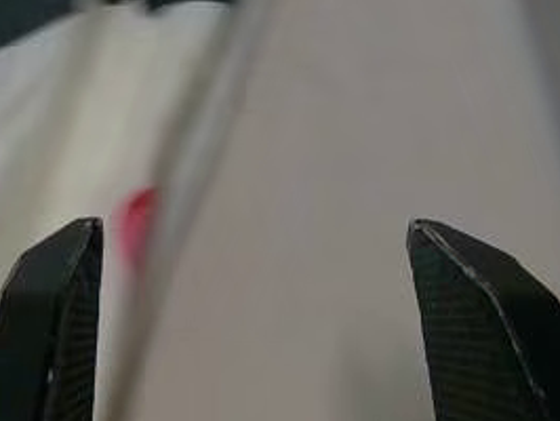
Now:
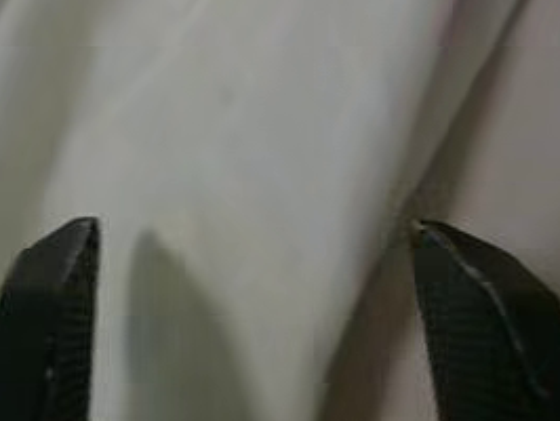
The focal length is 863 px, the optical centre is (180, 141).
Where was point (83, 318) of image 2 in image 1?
on the gripper
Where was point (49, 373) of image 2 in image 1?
on the gripper
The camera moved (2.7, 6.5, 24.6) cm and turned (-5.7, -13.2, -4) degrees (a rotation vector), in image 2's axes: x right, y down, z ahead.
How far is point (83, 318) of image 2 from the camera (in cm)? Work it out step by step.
In image 1: it moves with the camera, so can't triangulate
Estimated depth ≈ 9.3 cm
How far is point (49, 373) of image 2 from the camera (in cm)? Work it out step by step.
In image 1: it moves with the camera, so can't triangulate
Estimated depth ≈ 7.8 cm
